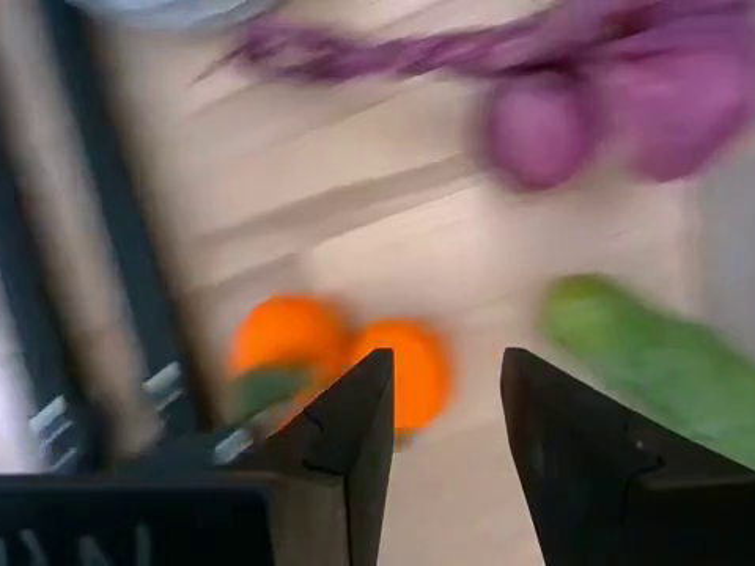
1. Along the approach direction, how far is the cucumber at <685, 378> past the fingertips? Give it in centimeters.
Still 5.6 centimeters.
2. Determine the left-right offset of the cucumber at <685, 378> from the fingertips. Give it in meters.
About 0.089 meters right.
